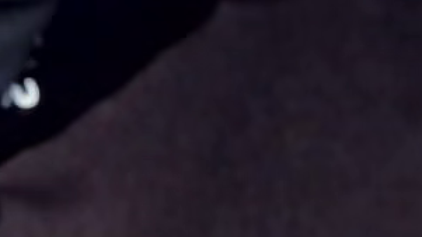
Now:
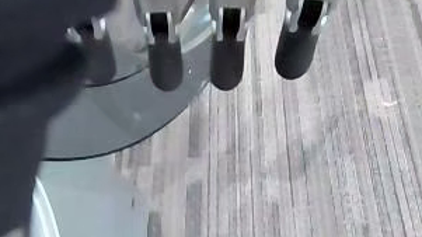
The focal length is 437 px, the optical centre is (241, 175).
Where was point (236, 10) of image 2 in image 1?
moved
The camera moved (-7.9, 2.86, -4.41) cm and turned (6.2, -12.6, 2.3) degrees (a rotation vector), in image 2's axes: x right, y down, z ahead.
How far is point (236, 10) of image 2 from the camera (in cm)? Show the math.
Same point in image 1: it moved, so can't triangulate
Depth by eye ≈ 15.7 cm
